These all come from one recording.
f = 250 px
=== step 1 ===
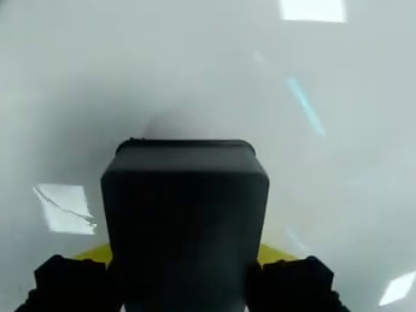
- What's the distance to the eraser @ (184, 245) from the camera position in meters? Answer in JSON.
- {"result_m": 0.080}
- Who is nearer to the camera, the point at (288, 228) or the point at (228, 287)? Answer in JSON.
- {"result": "point at (228, 287)"}
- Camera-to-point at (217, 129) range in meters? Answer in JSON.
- {"result_m": 0.096}
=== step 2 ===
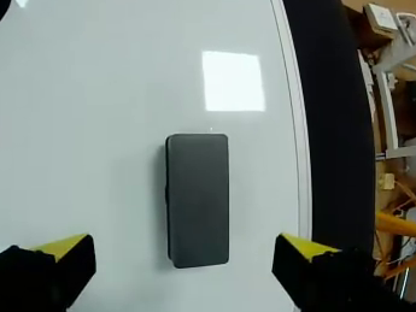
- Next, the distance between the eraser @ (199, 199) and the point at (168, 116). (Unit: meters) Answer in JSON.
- {"result_m": 0.088}
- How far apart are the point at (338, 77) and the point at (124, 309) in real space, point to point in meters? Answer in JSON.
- {"result_m": 0.362}
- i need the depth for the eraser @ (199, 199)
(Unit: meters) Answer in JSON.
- {"result_m": 0.191}
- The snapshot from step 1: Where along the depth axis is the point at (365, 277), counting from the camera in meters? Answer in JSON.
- {"result_m": 0.122}
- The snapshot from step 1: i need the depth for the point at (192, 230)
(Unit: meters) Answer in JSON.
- {"result_m": 0.078}
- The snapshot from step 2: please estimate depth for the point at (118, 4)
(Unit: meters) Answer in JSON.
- {"result_m": 0.230}
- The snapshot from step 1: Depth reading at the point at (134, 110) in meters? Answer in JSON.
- {"result_m": 0.095}
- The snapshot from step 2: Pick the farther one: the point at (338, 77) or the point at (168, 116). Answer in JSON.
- {"result": "point at (338, 77)"}
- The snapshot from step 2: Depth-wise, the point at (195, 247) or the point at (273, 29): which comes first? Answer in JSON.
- {"result": "point at (195, 247)"}
